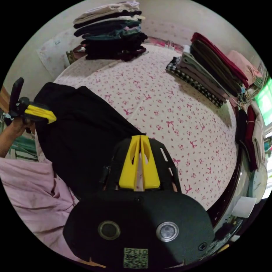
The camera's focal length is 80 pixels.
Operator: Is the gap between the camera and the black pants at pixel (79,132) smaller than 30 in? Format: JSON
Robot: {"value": true}
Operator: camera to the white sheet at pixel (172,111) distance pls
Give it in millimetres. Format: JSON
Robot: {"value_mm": 320}
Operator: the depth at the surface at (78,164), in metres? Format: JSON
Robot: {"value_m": 0.235}
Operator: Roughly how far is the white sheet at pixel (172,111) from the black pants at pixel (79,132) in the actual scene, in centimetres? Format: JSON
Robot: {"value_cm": 38.5}
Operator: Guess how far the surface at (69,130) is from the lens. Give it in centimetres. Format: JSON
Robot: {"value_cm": 26.4}
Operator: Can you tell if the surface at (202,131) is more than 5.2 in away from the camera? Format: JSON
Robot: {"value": true}
